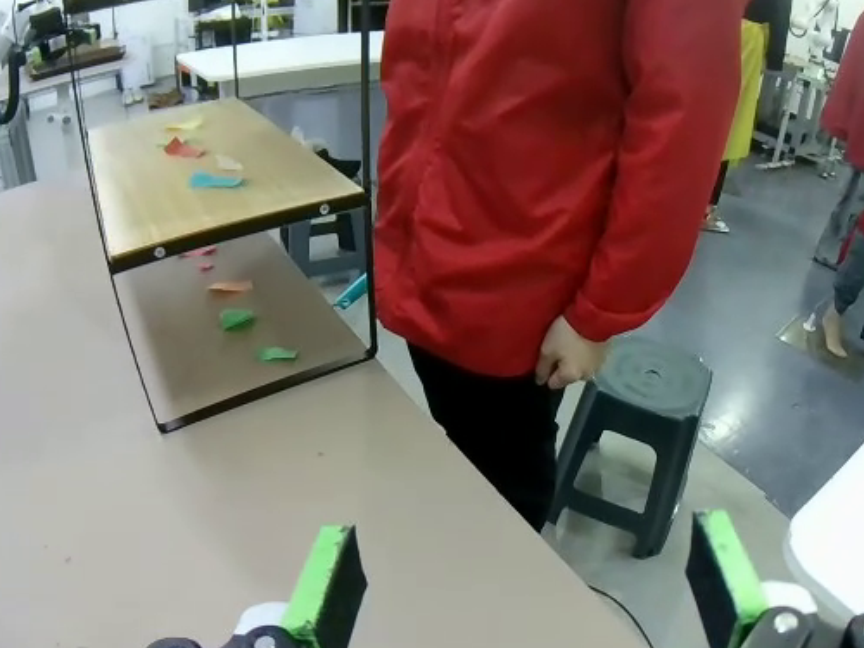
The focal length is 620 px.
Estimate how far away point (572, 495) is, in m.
1.348
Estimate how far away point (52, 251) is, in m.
0.686
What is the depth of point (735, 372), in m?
2.054
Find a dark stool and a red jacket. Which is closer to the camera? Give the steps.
Dark stool: at (647, 398), depth: about 125.7 cm
Red jacket: at (559, 69), depth: about 56.0 cm
Depths: 56.0 < 125.7
Answer: red jacket
